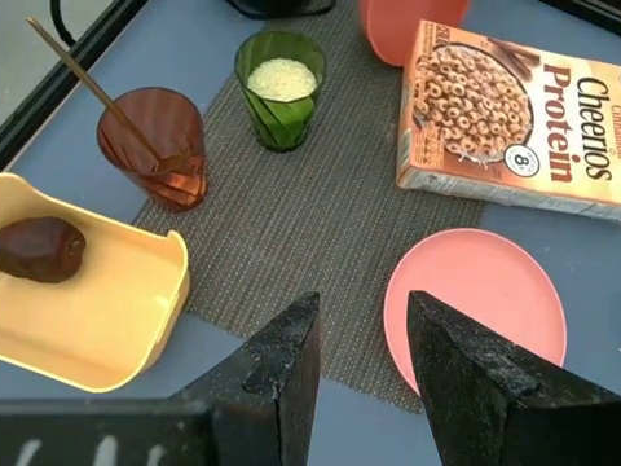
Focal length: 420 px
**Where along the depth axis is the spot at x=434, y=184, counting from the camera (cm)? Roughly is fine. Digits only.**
46

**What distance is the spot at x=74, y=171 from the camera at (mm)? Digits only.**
472

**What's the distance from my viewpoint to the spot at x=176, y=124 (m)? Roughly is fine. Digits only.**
0.40

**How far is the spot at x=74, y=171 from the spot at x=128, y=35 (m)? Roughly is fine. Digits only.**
0.19

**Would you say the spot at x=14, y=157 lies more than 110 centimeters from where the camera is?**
No

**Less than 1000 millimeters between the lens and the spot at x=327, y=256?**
Yes

